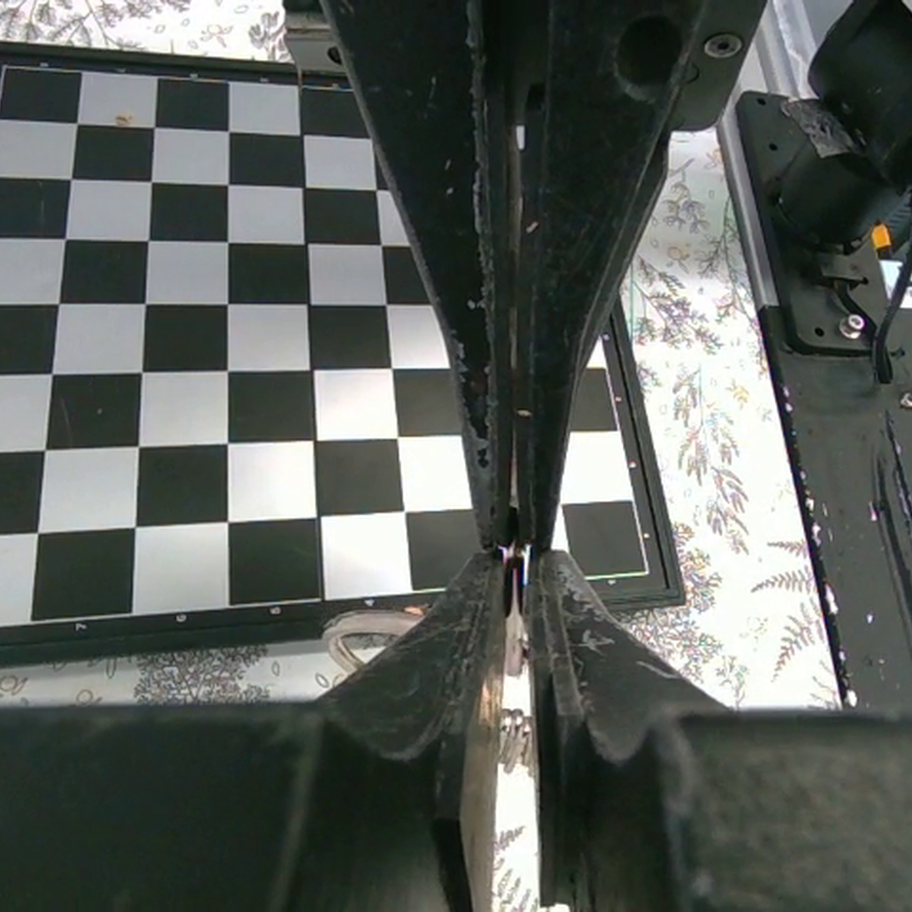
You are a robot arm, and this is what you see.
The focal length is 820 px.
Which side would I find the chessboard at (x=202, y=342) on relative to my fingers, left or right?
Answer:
Left
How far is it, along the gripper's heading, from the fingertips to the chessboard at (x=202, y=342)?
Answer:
~195 millimetres
